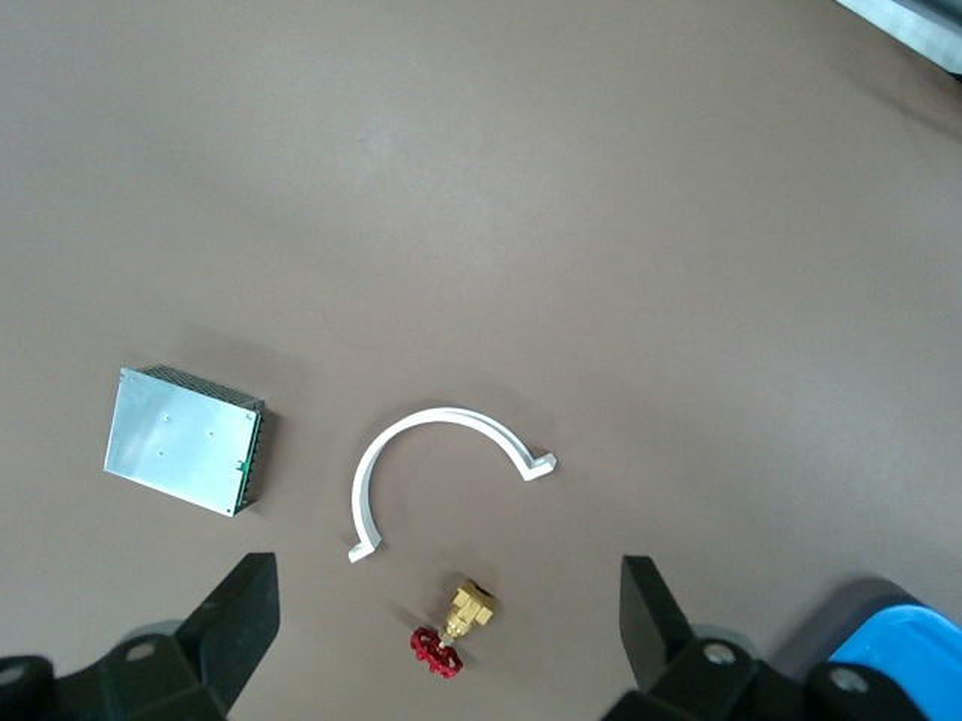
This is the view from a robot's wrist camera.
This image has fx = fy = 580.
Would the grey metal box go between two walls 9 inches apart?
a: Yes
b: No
a

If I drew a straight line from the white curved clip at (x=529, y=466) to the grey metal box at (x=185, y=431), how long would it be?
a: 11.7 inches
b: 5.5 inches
a

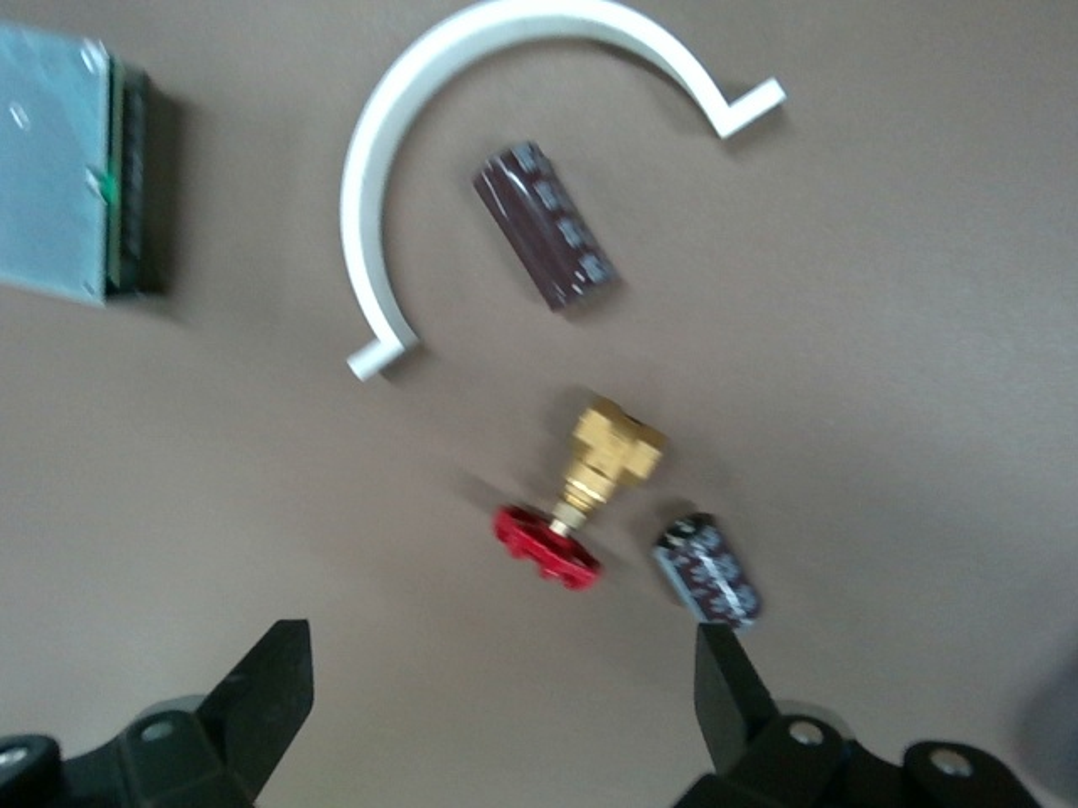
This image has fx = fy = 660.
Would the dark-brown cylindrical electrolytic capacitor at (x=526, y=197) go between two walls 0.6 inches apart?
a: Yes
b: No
b

